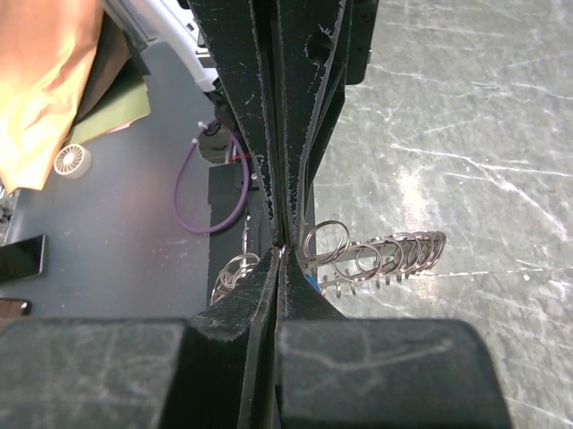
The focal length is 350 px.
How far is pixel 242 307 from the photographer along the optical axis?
0.276 ft

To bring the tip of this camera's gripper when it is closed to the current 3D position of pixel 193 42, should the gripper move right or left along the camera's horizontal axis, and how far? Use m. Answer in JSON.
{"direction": "left", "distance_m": 0.108}

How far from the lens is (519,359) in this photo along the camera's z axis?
0.39m

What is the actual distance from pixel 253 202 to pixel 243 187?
1.07 inches

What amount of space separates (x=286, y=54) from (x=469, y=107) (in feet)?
1.65

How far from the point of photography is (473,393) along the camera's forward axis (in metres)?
0.03

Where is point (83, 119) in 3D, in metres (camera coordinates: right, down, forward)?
(-0.399, -0.178, 0.665)

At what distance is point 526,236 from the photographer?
43.8cm

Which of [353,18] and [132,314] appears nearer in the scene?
[353,18]

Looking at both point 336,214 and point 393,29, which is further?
point 393,29

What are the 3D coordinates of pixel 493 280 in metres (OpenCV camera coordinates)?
(0.246, 0.083, 0.428)

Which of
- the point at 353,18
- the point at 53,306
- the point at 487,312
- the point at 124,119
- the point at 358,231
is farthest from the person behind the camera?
the point at 124,119

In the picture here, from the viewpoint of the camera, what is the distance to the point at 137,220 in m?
0.56

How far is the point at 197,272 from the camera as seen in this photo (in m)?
0.51

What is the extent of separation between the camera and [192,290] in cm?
49.9

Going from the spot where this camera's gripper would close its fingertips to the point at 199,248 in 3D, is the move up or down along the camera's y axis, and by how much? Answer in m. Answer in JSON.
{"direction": "down", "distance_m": 0.035}

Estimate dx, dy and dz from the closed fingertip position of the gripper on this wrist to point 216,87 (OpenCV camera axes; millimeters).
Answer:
(-88, -172, 278)

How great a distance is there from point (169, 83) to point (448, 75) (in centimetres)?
48.8

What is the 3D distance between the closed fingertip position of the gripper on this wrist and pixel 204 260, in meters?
0.39

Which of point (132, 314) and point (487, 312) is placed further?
point (132, 314)

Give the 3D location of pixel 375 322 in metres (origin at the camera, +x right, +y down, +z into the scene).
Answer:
(0.008, 0.011, 0.034)

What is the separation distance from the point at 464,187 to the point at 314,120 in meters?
0.42

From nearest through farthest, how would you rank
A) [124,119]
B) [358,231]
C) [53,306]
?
1. [358,231]
2. [53,306]
3. [124,119]

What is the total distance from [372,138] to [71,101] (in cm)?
56.6

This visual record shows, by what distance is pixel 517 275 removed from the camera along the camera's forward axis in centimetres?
42.4

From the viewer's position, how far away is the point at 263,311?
0.272 ft

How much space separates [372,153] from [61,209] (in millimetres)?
531
